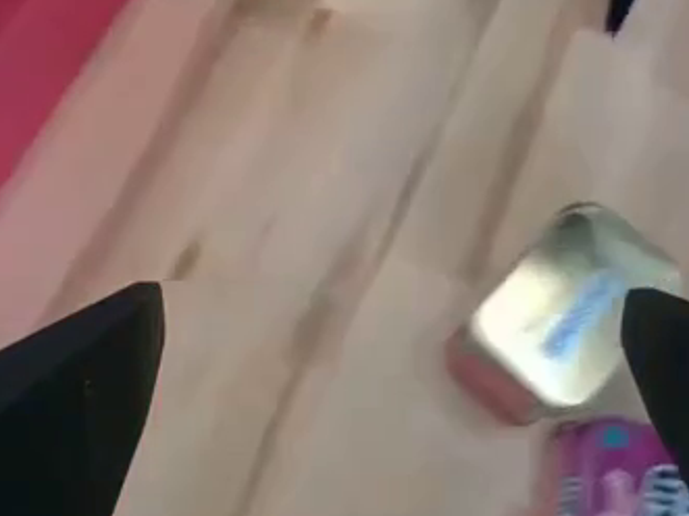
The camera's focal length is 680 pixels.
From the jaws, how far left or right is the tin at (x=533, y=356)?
Right: 5 cm
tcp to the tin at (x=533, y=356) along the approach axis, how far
Approximately 9 cm
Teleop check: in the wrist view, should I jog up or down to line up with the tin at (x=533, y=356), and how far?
Down: 7 cm
